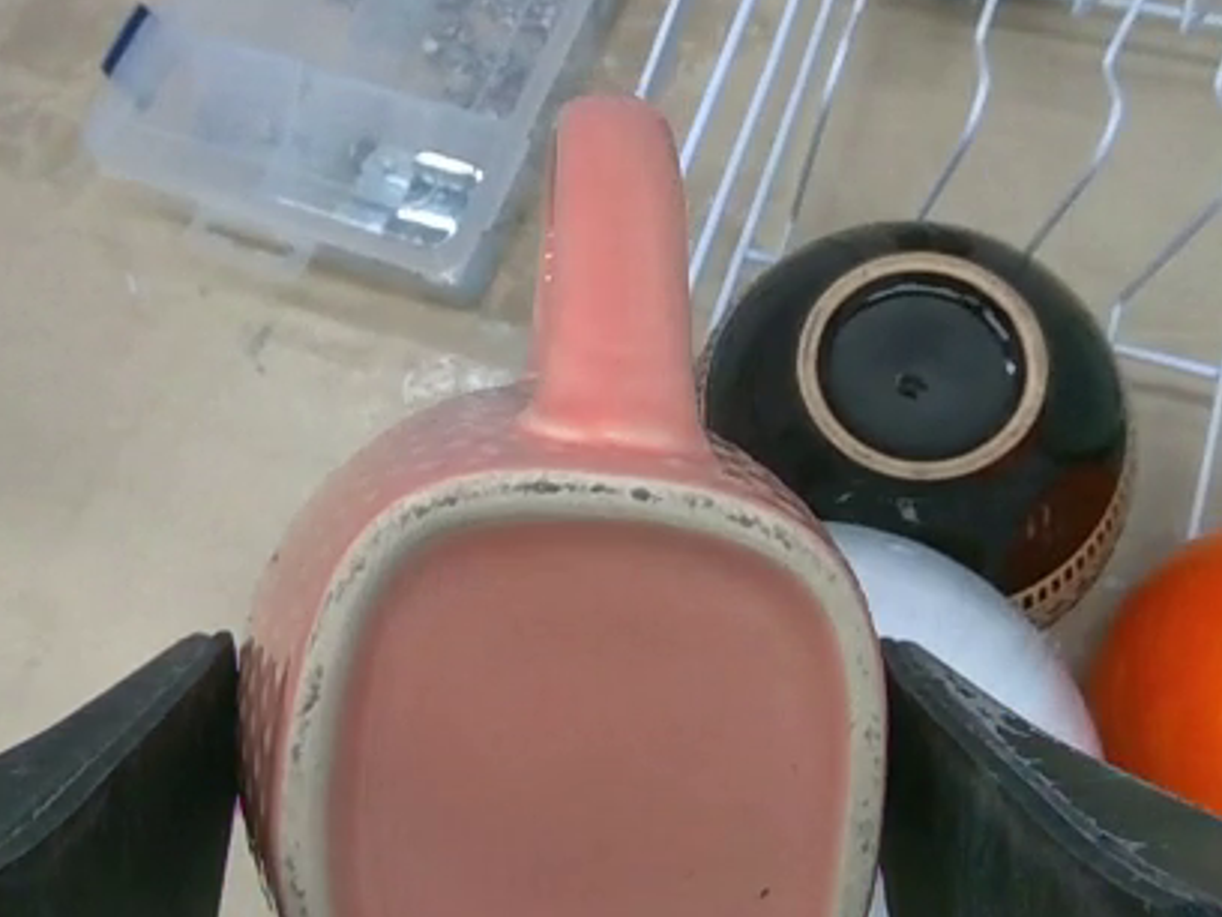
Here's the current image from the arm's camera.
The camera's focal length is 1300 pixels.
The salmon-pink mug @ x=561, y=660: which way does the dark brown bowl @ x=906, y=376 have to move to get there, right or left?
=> Left.
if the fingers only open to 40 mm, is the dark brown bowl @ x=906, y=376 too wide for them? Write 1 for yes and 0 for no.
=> 1
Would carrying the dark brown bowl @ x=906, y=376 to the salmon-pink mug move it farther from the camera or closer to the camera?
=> Closer.
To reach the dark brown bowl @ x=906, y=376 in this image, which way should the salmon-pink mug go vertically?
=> Up.
